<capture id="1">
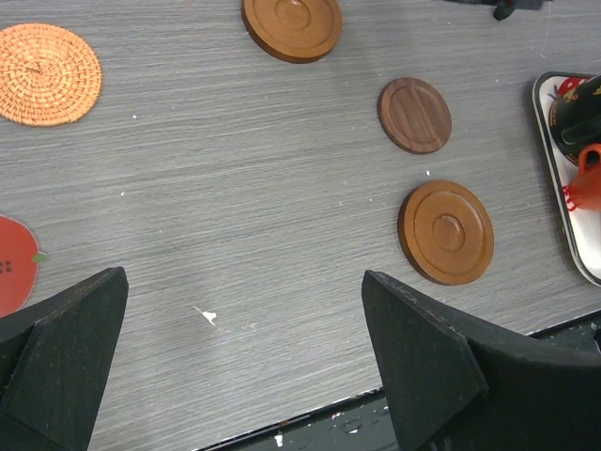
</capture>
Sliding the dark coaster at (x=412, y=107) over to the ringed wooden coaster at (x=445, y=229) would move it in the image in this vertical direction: down.
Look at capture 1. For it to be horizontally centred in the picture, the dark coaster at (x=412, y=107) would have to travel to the left.
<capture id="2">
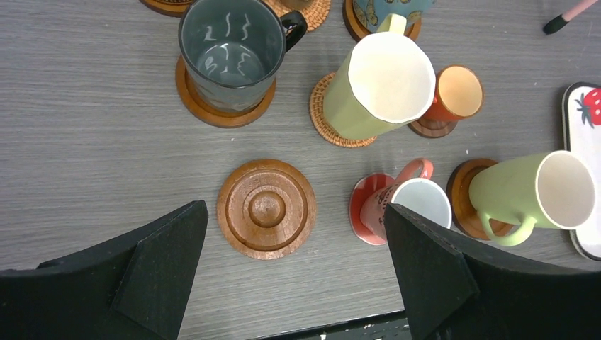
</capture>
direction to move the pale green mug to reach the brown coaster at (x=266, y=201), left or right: left
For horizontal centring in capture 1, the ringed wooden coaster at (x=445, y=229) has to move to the left.
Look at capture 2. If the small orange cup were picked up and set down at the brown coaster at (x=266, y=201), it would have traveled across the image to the left.
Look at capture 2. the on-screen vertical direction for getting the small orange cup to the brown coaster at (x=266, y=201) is down
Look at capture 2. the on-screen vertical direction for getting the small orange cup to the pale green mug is down
